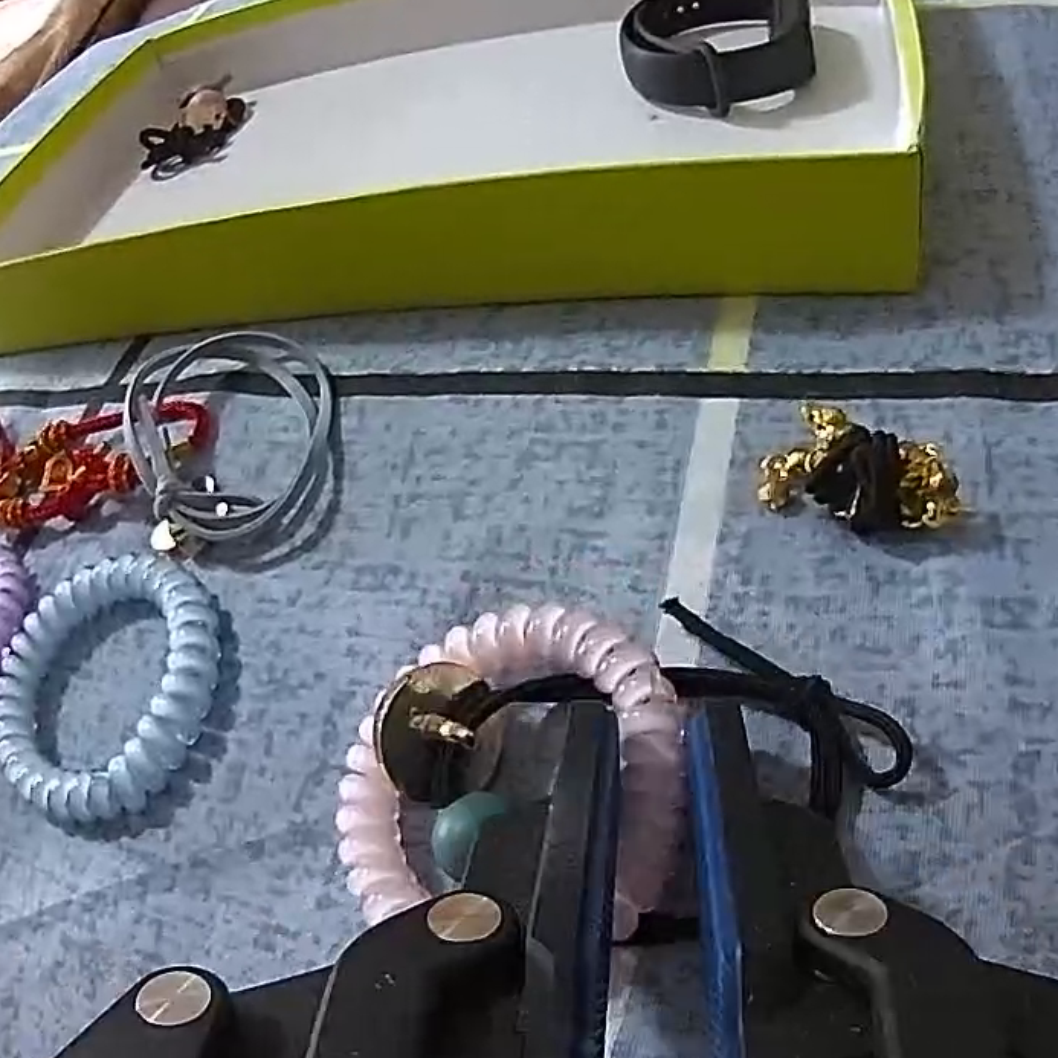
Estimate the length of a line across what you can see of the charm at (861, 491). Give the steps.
True size ≈ 1.5 cm
Edge pixels: (852, 528), (877, 431)
Apparent size = √((877 − 852)² + (528 − 431)²) = 100 px
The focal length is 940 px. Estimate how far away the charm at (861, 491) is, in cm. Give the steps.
Depth = focal length × true size ÷ apparent size = 940 × 1.5 ÷ 100 = 14.1 cm
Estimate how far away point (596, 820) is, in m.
0.09
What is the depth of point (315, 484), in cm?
17.1
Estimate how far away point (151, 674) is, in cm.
15.1
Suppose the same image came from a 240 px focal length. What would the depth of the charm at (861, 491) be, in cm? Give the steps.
Depth = focal length × true size ÷ apparent size = 240 × 1.5 ÷ 100 = 3.6 cm
